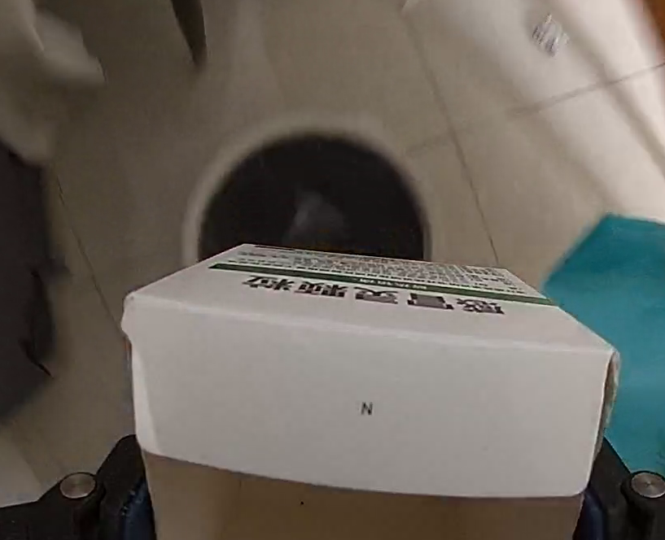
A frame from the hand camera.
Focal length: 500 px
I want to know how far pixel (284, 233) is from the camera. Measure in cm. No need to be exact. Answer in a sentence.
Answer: Measured from the camera, pixel (284, 233) is 54cm away.
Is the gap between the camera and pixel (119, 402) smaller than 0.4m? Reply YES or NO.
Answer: NO
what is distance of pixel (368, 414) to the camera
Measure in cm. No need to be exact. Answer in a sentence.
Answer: From the lens, pixel (368, 414) is about 7cm away.
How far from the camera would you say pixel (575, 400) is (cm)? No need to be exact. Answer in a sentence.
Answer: The camera is separated from pixel (575, 400) by 7cm.
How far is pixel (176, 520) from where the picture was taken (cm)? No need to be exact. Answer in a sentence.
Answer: From where the picture was taken, pixel (176, 520) is about 7cm away.
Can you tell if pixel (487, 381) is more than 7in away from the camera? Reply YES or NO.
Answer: NO
